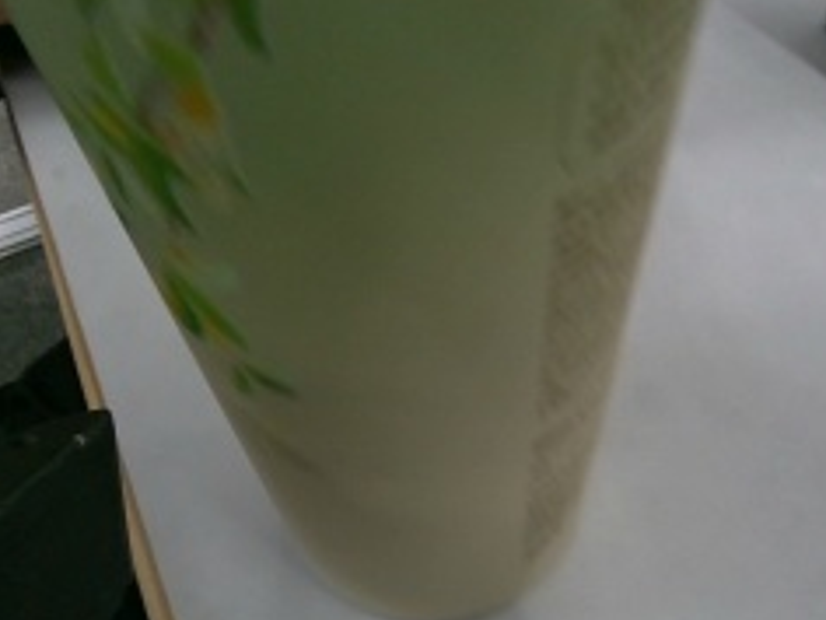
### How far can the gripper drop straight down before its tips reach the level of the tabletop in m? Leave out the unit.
0.087

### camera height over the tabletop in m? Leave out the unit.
0.186

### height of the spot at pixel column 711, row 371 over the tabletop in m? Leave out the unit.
0.000

